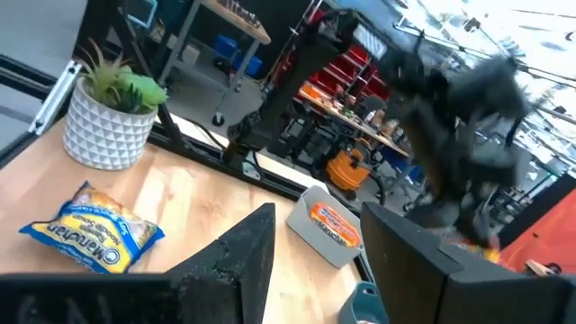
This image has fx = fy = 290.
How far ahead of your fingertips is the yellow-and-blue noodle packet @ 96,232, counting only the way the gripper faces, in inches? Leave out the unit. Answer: 8.7
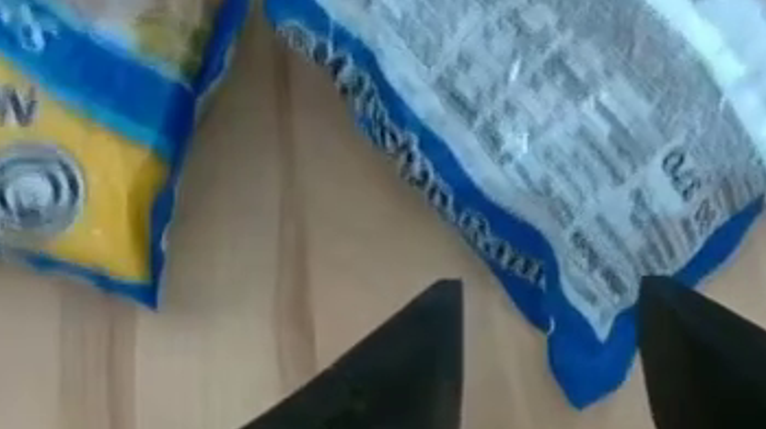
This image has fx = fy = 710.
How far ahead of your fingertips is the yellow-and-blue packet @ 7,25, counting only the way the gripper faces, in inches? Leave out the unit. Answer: 2.9
